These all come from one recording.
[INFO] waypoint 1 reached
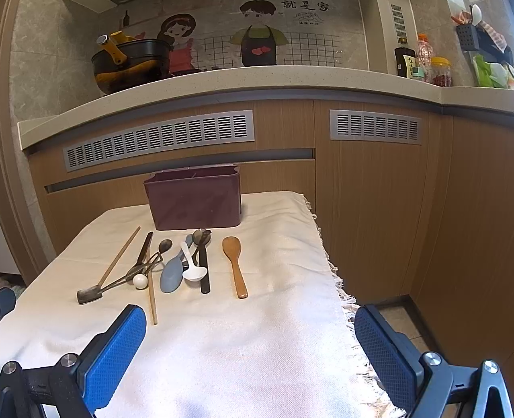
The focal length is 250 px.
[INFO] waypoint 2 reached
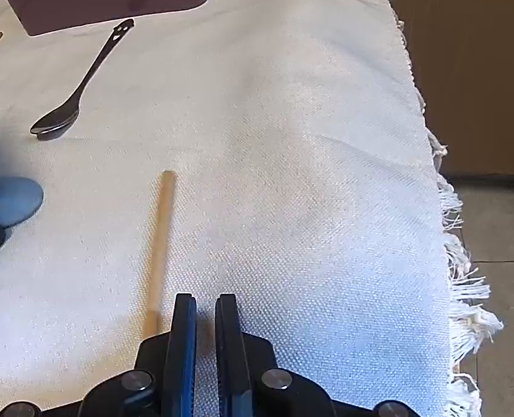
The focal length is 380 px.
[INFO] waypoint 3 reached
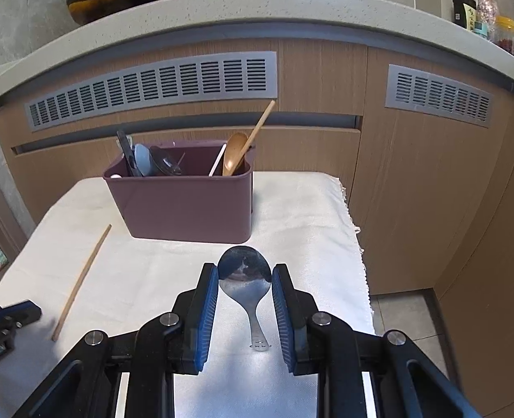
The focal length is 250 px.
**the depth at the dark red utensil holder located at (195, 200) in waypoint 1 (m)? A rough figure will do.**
I'd estimate 0.45 meters.

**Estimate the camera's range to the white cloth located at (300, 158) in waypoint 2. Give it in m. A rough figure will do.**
I'd estimate 0.16 meters.

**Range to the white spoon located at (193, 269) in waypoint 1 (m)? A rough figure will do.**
0.33 meters or so.

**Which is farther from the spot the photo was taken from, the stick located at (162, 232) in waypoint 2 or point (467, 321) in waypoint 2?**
The more distant is the stick located at (162, 232) in waypoint 2.

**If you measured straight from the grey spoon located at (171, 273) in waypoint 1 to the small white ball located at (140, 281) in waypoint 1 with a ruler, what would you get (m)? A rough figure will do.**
Straight line: 0.05 meters.

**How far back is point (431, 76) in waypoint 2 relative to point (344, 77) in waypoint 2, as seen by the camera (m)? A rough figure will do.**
About 0.31 meters.

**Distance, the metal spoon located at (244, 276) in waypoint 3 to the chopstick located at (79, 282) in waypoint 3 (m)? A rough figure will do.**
They're about 0.27 meters apart.

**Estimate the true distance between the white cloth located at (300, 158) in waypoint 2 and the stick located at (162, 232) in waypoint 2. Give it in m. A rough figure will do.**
Estimated: 0.07 meters.

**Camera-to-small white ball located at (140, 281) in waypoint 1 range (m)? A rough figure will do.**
I'd say 0.30 meters.

